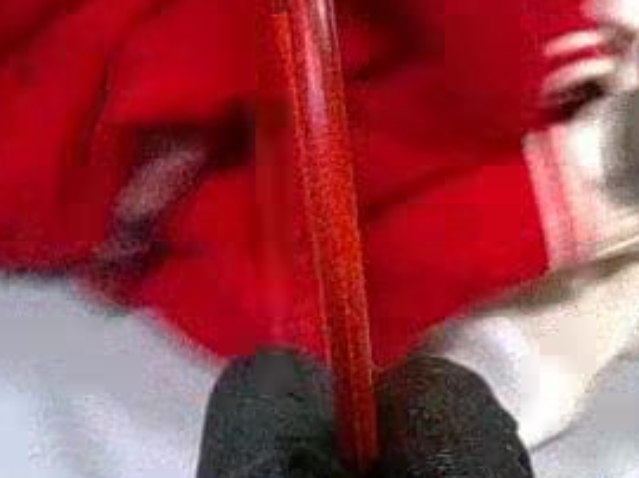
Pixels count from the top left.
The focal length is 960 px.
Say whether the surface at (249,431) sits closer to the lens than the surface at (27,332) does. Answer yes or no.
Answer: yes
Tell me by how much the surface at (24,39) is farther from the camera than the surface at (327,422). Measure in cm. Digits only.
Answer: 12.3
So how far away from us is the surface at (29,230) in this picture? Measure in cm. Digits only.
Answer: 22.2
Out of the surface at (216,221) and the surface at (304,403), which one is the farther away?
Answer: surface at (216,221)
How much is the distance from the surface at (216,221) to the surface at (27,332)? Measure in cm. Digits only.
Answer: 6.3
